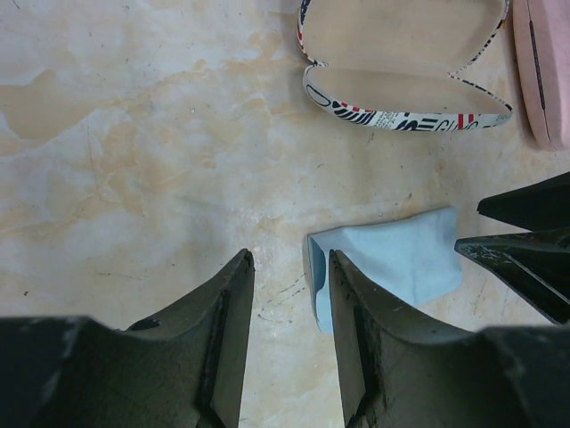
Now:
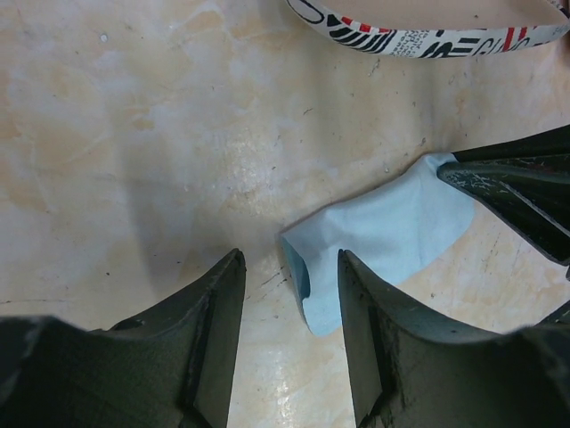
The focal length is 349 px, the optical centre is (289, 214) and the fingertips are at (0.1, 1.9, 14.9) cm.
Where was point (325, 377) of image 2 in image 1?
[329, 384]
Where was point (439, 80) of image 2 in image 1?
[421, 151]
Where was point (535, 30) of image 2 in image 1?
[481, 117]
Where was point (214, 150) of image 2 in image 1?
[253, 186]
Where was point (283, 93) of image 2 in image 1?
[303, 152]
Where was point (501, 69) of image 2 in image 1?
[473, 147]
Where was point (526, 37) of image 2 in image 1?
[475, 120]
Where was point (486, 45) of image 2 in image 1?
[444, 124]
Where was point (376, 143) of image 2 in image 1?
[371, 193]
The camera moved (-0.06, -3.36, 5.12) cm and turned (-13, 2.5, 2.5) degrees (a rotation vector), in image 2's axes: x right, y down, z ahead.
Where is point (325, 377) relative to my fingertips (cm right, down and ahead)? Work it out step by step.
Same point in image 1: (329, 384)
Lens distortion: small
Corrected for the turn = (329, 384) rotated by (13, -2.5, -2.5) degrees = (316, 293)
Shift in y = 293 - 377 = -84 px
Pixels from centre = 293 - 214 = 79 px
Depth = (focal length * move down - pixels from centre * move ahead) / shift = (349 * (-3.36) - 79 * 5.12) / (-84) = (-1172.64 - 404.48) / (-84) = -1577.12 / (-84) = 18.8 cm
Right of the camera = (x - centre x) * depth / focal length = (325 - 289) * 18.8 / 349 = 1.9 cm
Down from the camera = (y - centre y) * depth / focal length = (377 - 214) * 18.8 / 349 = 8.8 cm
From the fingertips = (right, down, depth) - fingertips = (1.9, 8.8, 18.8) - (0.1, 1.9, 14.9) = (1.8, 6.9, 3.9) cm
Between the fingers? no
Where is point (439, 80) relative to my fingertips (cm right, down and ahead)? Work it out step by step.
Same point in image 1: (421, 151)
Lens distortion: small
Corrected for the turn = (421, 151) rotated by (13, -2.5, -2.5) degrees = (408, 60)
Shift in x = 408 - 439 = -31 px
Pixels from centre = 408 - 289 = 119 px
Depth = (focal length * move right - pixels from centre * move ahead) / shift = (349 * (-0.06) - 119 * 5.12) / (-31) = (-20.94 - 609.28) / (-31) = -630.22 / (-31) = 20.3 cm
Right of the camera = (x - centre x) * depth / focal length = (439 - 289) * 20.3 / 349 = 8.7 cm
Down from the camera = (y - centre y) * depth / focal length = (80 - 214) * 20.3 / 349 = -7.8 cm
From the fingertips = (right, down, depth) - fingertips = (8.7, -7.8, 20.3) - (0.1, 1.9, 14.9) = (8.6, -9.7, 5.4) cm
Between the fingers? no
